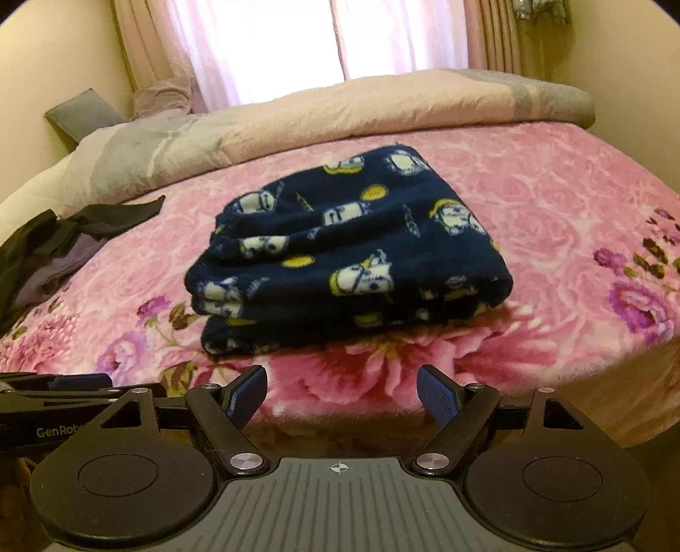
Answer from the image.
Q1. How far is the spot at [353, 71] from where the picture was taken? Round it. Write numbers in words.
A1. one hundred fifty-seven centimetres

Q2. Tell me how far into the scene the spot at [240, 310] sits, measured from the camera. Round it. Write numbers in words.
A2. twenty-eight centimetres

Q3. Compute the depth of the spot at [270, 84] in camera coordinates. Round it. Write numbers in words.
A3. one hundred sixty-two centimetres

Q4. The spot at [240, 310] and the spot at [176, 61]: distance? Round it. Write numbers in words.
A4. two hundred fourteen centimetres

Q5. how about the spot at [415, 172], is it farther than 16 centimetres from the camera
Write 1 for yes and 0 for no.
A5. 1

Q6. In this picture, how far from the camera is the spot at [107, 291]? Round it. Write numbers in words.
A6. forty-six centimetres

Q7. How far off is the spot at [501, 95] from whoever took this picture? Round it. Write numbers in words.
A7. sixty-nine centimetres

